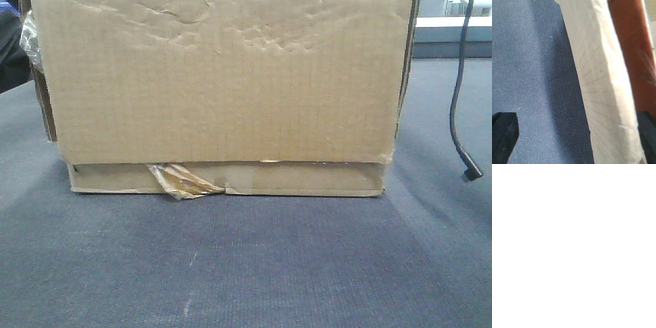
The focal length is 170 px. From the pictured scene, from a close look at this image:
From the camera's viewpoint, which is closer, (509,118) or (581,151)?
(509,118)

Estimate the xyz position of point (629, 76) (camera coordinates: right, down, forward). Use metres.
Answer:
(0.044, -0.004, 0.134)

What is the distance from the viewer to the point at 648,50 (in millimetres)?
100

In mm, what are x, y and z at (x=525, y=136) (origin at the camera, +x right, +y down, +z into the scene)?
(-73, 83, 258)

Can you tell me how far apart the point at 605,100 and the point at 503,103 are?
212mm

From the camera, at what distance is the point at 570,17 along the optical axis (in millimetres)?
142

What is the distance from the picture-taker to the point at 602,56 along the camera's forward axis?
0.08 metres

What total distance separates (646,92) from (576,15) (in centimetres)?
7.2

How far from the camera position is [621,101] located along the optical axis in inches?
3.08

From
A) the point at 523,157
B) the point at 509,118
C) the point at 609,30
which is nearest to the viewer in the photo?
the point at 609,30

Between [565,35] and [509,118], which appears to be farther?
[565,35]

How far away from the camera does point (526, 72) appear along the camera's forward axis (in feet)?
0.89

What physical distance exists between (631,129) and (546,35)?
23.5cm

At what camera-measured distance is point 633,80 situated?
13.3 cm

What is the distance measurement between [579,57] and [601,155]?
0.283ft

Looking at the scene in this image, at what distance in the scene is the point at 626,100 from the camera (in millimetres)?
77

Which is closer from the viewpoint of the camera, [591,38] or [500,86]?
[591,38]

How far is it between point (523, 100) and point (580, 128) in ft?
0.32

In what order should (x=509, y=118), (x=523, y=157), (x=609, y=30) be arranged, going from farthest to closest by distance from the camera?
(x=523, y=157)
(x=509, y=118)
(x=609, y=30)

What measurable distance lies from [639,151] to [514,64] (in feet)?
0.77

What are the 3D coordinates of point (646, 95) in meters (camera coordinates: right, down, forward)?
(0.049, 0.009, 0.116)

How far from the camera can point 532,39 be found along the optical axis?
277 millimetres

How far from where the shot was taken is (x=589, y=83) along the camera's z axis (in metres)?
0.13
